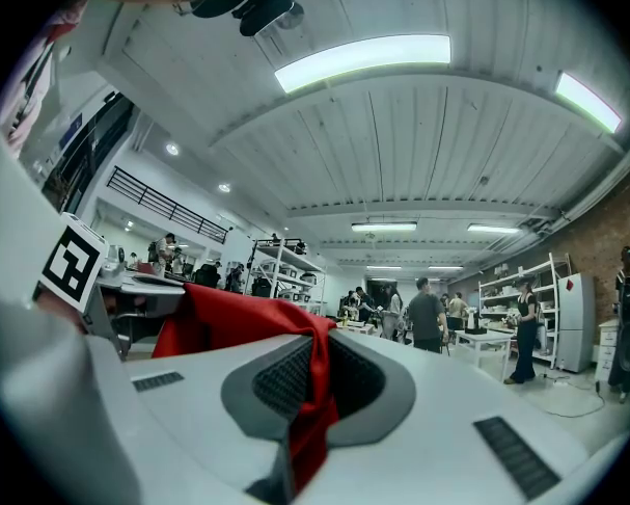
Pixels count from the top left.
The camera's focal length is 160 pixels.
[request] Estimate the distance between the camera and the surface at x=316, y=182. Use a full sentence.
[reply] The image puts the surface at x=316, y=182 at a depth of 240 cm.
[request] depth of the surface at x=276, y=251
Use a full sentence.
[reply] The image puts the surface at x=276, y=251 at a depth of 264 cm.
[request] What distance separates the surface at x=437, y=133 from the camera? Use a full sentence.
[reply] The range from the camera to the surface at x=437, y=133 is 116 cm.
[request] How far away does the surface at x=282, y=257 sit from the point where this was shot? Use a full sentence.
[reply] The distance between the lens and the surface at x=282, y=257 is 293 cm.
